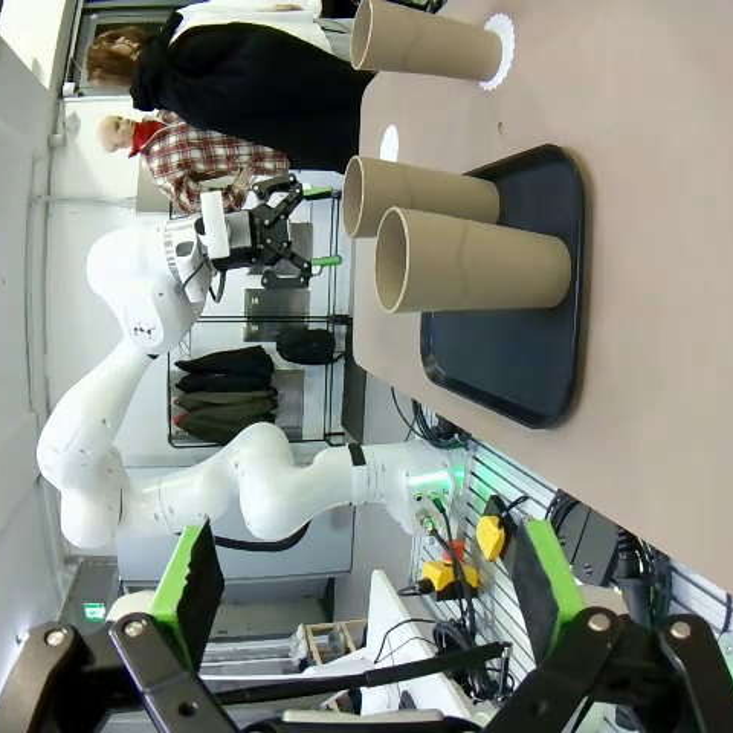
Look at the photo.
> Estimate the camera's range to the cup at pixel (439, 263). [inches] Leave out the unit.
16.0
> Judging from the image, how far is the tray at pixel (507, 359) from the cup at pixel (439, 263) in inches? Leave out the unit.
7.7
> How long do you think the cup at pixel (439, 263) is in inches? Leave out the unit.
6.8
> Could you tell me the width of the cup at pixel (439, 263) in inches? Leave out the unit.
2.8
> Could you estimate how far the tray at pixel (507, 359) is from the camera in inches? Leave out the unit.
22.2
